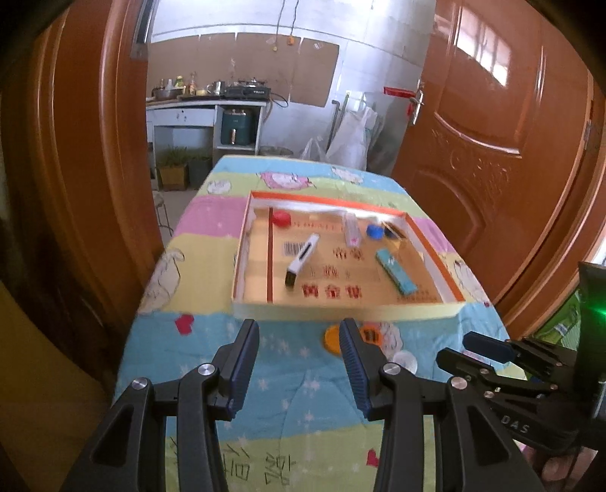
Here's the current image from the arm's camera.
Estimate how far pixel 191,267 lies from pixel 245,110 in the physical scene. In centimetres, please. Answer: Just about 162 cm.
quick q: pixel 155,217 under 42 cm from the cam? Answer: yes
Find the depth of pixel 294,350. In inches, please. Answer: About 8 in.
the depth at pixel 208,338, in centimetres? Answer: It's about 20 cm away.
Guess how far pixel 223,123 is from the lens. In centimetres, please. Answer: Roughly 142 cm from the viewpoint.
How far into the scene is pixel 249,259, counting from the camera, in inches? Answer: Estimated at 11 in.
